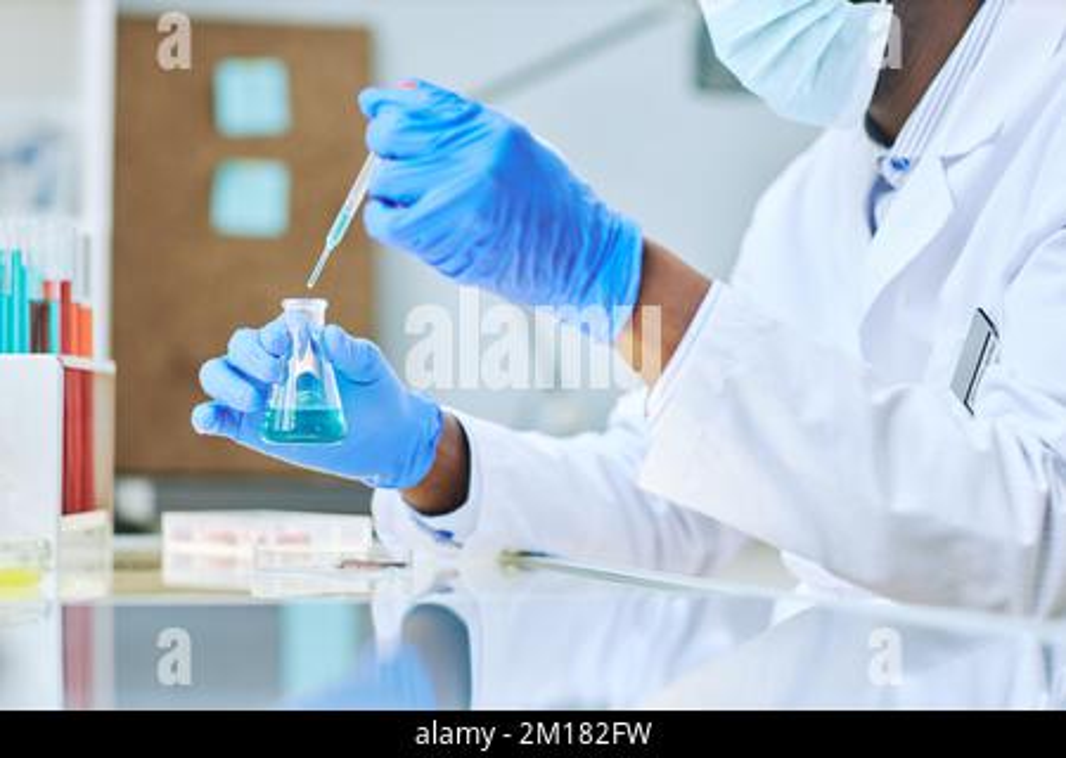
Estimate the physical length of the erlenmeyer flask at [304, 384] from the picture. Use a full sentence. -> The length of the erlenmeyer flask at [304, 384] is about 0.3 ft.
is the blue latex glove at [496, 207] thinner than 0.12 ft across -> no
please estimate depth for the erlenmeyer flask at [304, 384]
Use a full sentence. -> The distance from the camera to the erlenmeyer flask at [304, 384] comes out to 4.1 ft.
